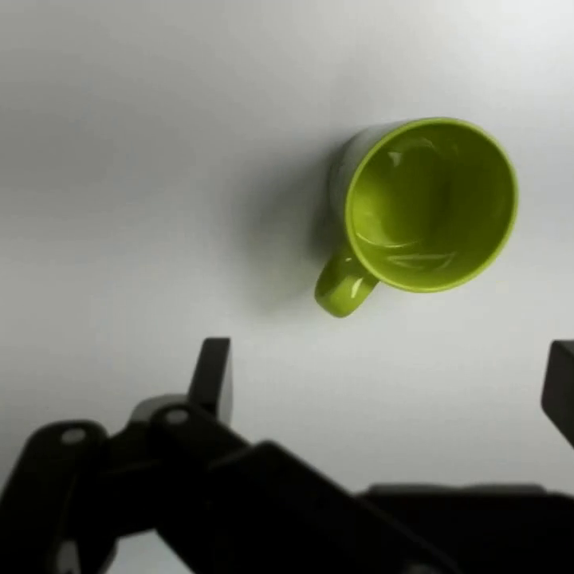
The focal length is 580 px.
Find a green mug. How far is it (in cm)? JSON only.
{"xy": [422, 180], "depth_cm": 36.4}
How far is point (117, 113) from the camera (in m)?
0.36
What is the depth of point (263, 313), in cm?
40.0
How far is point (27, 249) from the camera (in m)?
0.38
